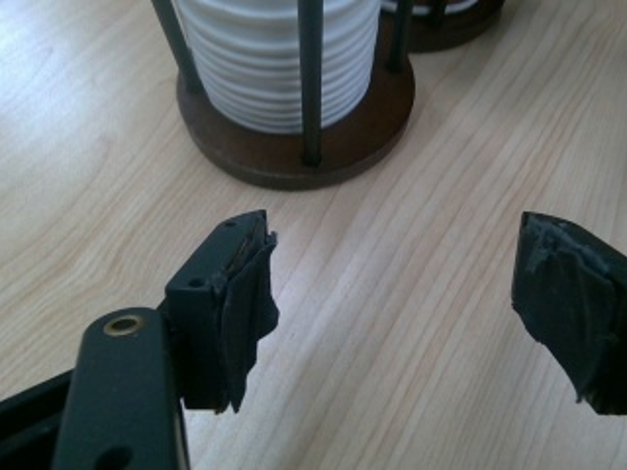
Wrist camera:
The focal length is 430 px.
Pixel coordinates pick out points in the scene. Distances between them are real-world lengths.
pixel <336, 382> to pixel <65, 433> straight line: 10.8 cm
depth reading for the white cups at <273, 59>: 14.4 cm
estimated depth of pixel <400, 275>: 16.5 cm
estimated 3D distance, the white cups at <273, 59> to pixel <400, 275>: 9.1 cm
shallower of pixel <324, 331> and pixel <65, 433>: pixel <65, 433>
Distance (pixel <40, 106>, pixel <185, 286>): 18.2 cm
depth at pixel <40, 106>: 20.5 cm
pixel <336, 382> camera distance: 14.9 cm
